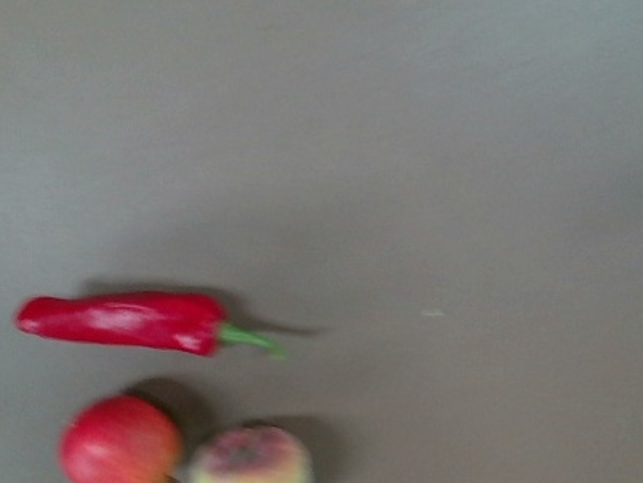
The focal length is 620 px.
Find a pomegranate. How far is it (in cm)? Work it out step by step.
Location: (120, 451)
Endpoints: (65, 471), (178, 432)
Span in pixels = sqrt((178 - 65)^2 + (471 - 432)^2) = 120 px
Real span: about 7.7 cm
Depth = focal length * real span / span in pixels = 620 * 7.7 / 120 = 39.8 cm
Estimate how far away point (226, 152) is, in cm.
40.6
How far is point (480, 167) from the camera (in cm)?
39.8
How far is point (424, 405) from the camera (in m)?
0.45
